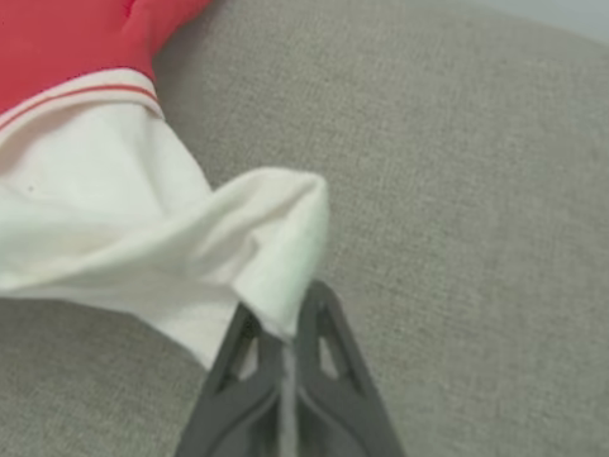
Is pixel 502,425 nearer to the camera than pixel 318,50, or the other way round? Use a full sentence.
=> Of pixel 318,50 and pixel 502,425, the one in front from the camera's view is pixel 502,425.
How far does pixel 379,120 lie from the point of view of this shot? Use a full sentence.
=> Looking through the camera, pixel 379,120 is about 258 millimeters away.
need distance pixel 382,241 to pixel 361,58
Use a full sentence.
=> From pixel 382,241 to pixel 361,58 it is 103 millimeters.
Which is at less depth: pixel 457,196 or pixel 361,58? Use a full sentence.
=> Between pixel 457,196 and pixel 361,58, the one that comes first in depth is pixel 457,196.
depth from camera for pixel 382,241
Use a full sentence.
=> Pixel 382,241 has a depth from the camera of 220 millimeters.
